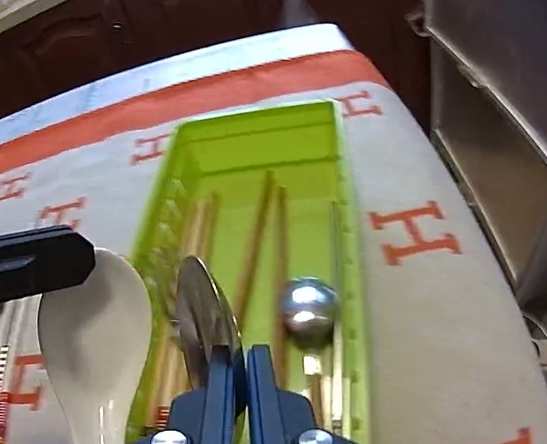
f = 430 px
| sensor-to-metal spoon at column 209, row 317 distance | 12.7 cm |
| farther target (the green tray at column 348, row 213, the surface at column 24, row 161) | the surface at column 24, row 161 |
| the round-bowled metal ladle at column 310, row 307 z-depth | 20.9 cm |
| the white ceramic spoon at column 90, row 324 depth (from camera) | 15.2 cm |
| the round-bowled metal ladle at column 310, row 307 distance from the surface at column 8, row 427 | 19.8 cm |
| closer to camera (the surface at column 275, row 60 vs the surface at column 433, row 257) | the surface at column 433, row 257 |
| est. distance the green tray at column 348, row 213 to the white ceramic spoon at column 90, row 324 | 12.9 cm |
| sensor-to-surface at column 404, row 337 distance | 20.4 cm |
